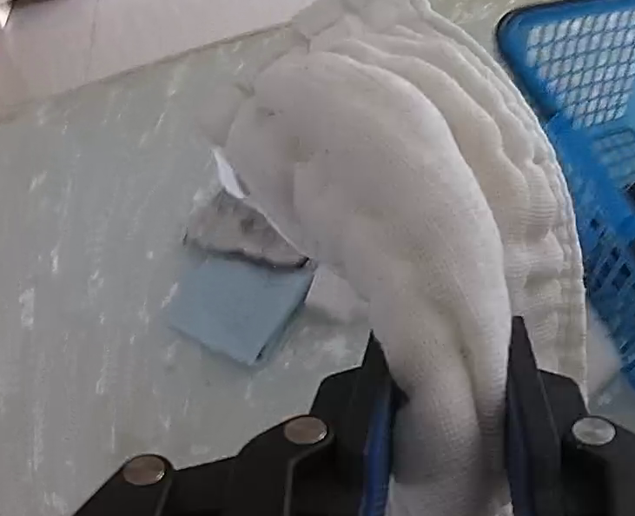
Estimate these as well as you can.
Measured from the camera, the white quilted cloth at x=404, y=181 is 3.7 inches away.
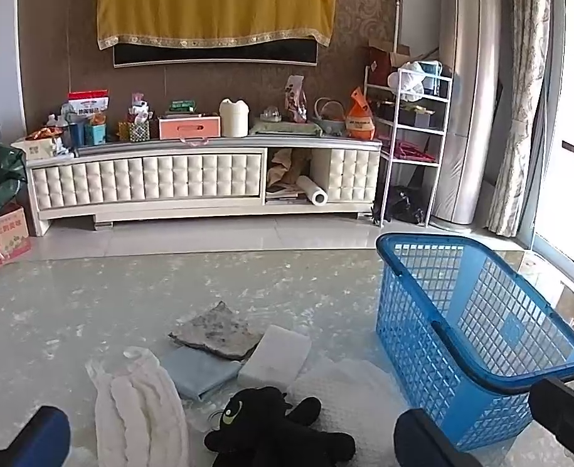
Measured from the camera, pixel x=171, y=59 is 66.1 inches away.
